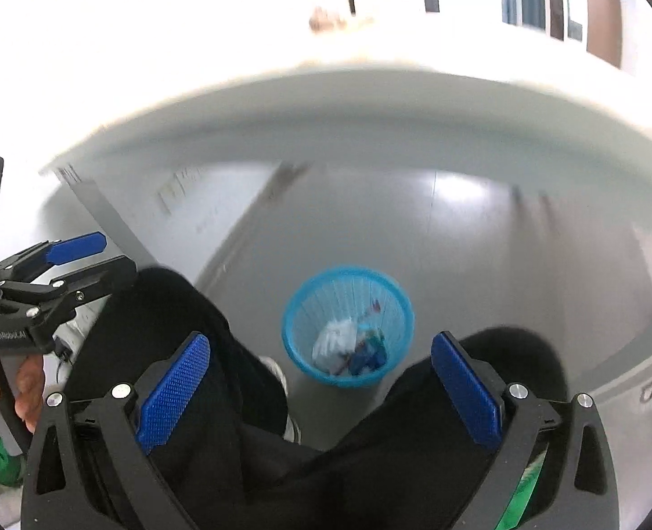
(1) Which of these is closer to the viewer: the blue basket @ x=297, y=333 or pixel x=381, y=70?
Solution: Pixel x=381, y=70 is nearer the lens.
(2) Is the distance from the camera to pixel x=484, y=114 smaller than the distance from the camera to pixel x=430, y=336? Answer yes or no.
Solution: yes
(3) I want to know how far pixel x=164, y=425 is from the camera.
Solution: It's 6.7 centimeters away.
(4) What depth does the camera see pixel x=144, y=160 at?
Solution: 17.9 centimeters from the camera.
